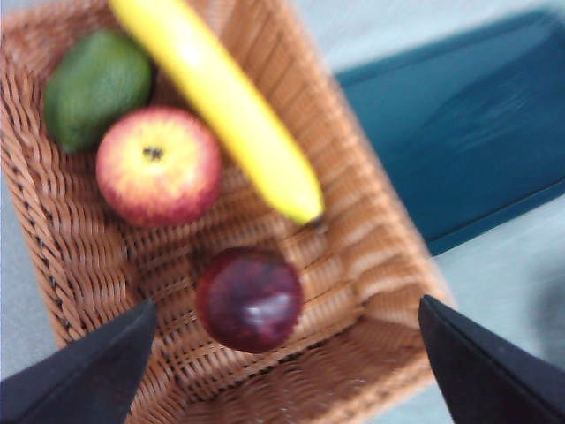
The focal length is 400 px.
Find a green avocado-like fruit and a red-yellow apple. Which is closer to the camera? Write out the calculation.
Green avocado-like fruit: pixel (95, 84), depth ≈ 24.1 cm
Red-yellow apple: pixel (160, 164), depth ≈ 21.8 cm
Comparison: 21.8 < 24.1
Answer: red-yellow apple
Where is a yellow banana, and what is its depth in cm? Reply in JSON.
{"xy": [222, 106], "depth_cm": 25.8}
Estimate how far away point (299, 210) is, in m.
0.253
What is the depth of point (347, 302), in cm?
27.9
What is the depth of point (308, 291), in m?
0.278
